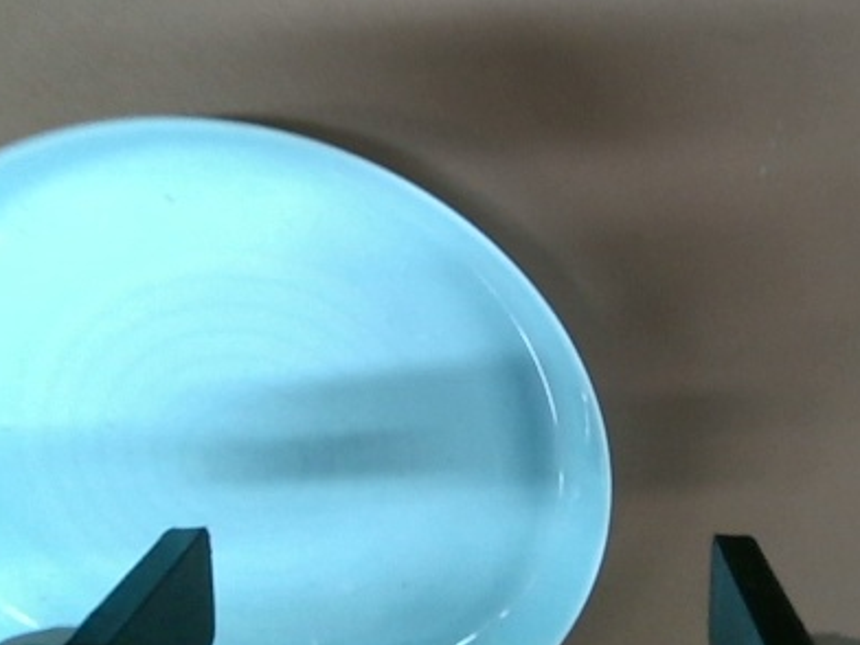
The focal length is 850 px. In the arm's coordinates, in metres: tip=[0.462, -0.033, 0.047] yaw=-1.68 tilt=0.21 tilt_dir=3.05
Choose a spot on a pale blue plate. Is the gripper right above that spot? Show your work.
Pale blue plate: at (132, 330)
Spot straight below the gripper: (479, 420)
Offset right in the picture ≈ -0.083 m
Offset up in the picture ≈ 0.026 m
Picture right, in the arm's axes = (cos(yaw), sin(yaw)) = (cos(-1.68), sin(-1.68)) = (-0.109, -0.994)
Picture up, in the arm's axes = (-sin(yaw), cos(yaw)) = (0.994, -0.109)
Move = offset right * picture right + offset up * picture up = -0.083 * (-0.109, -0.994) + 0.026 * (0.994, -0.109) = (0.035, 0.080) m
Goal = tip + move = (0.462, -0.033) + (0.035, 0.080) = (0.497, 0.047) m
Distance to move = sqrt(0.035^2 + 0.080^2) = 0.087 m
Lined up (within 0.02 m)? 0.087 >= 0.02, so no
